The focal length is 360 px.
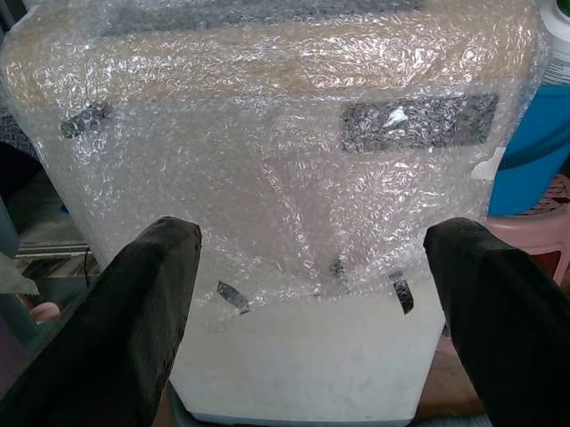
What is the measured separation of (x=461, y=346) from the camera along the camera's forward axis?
85 millimetres

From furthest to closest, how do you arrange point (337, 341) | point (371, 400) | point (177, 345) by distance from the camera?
point (371, 400) > point (337, 341) > point (177, 345)

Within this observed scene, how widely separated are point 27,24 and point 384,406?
29.48 inches

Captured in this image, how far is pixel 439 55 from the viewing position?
11.65 inches

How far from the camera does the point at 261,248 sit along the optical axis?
378 millimetres

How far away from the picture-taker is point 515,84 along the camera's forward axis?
30.6 cm

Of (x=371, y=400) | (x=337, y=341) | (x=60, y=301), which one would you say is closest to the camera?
(x=337, y=341)

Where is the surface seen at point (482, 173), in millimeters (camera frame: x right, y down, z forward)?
(186, -30, 341)

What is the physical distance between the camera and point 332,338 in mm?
506

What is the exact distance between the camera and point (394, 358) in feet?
1.783

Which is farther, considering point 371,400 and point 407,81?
point 371,400

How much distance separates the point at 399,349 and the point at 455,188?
11.31 inches

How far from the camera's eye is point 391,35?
29.4cm

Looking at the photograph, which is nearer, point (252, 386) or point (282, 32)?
point (282, 32)

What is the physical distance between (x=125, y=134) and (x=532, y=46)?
1.175ft

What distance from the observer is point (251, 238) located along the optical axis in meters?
0.375

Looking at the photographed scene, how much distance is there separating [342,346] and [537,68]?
0.405 metres

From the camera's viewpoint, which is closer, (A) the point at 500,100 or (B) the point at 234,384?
(A) the point at 500,100

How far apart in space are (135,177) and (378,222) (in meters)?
0.243

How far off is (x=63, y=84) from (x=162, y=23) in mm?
105

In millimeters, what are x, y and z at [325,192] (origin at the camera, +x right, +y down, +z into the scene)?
(39, -13, 349)

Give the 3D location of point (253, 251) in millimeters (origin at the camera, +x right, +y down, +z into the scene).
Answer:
(-33, 47, 380)

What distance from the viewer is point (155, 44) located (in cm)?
31.1
